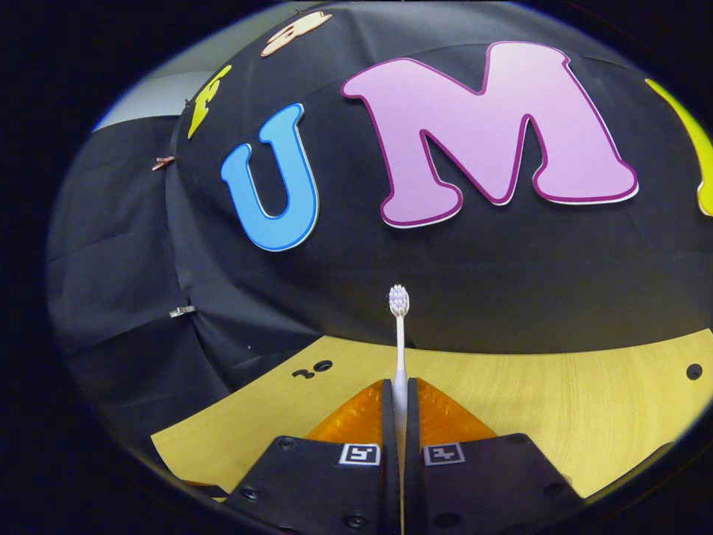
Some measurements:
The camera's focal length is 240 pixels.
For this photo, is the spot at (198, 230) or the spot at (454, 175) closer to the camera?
spot at (454, 175)
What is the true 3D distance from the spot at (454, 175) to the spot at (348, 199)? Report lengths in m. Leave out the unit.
0.174
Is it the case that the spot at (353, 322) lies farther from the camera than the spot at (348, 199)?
yes
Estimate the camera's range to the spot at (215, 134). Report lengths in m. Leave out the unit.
0.483
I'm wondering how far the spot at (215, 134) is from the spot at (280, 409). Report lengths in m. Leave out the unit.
0.794
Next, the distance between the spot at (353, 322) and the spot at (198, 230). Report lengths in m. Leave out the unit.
0.685
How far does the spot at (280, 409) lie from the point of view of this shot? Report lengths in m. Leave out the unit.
0.409
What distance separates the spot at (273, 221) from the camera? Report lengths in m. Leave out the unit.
0.490
